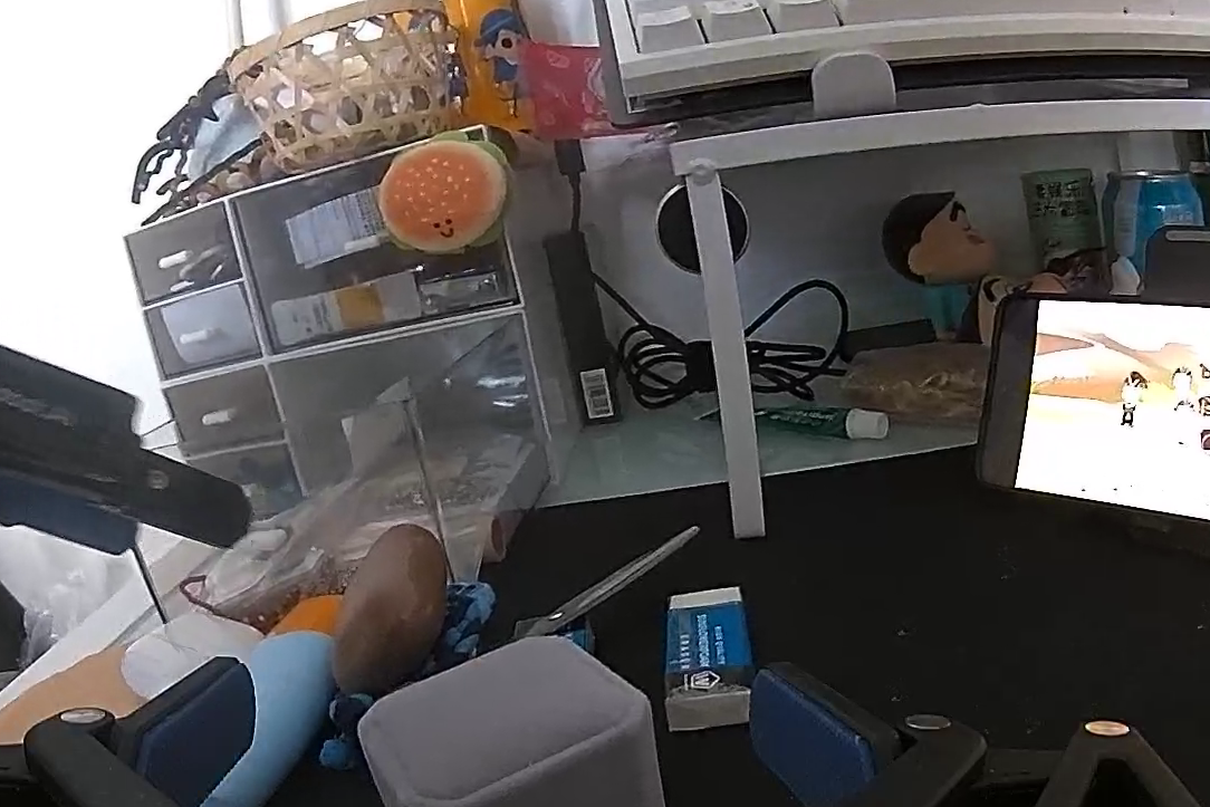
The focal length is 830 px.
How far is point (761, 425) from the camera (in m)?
0.42
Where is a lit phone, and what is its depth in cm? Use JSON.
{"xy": [1188, 425], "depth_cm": 20.1}
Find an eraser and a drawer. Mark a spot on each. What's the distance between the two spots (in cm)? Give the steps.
Eraser: at (703, 640), depth ≈ 22.7 cm
Drawer: at (343, 400), depth ≈ 43.0 cm
Difference in the image plane ≈ 16.5 cm
Depth difference = 43.0 - 22.7 = 20.3 cm
Total distance = √(difference in the image plane² + depth difference²) = √(16.5² + 20.3²) = 26.2 cm
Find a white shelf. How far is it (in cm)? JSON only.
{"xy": [1020, 119], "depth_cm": 22.2}
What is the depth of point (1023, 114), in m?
0.22
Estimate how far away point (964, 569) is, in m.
0.24
